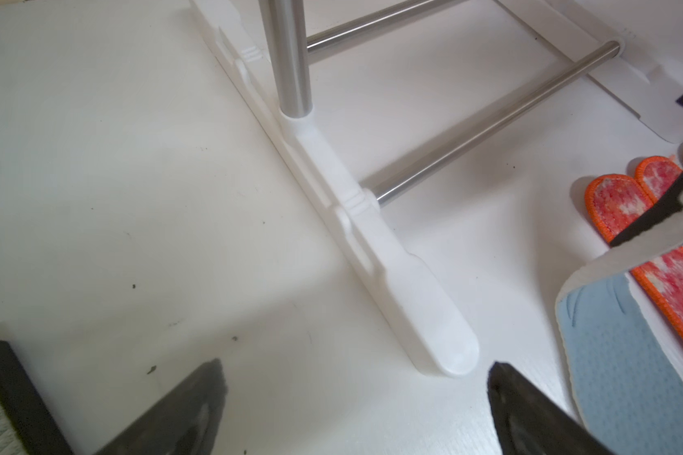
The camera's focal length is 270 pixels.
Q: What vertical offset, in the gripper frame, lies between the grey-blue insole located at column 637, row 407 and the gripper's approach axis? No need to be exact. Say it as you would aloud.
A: Eleven centimetres down.
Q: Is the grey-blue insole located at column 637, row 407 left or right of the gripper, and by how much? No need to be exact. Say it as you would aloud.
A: Twenty centimetres to the right.
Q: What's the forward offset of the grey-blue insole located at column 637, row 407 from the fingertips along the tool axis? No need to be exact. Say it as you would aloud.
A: Five centimetres.
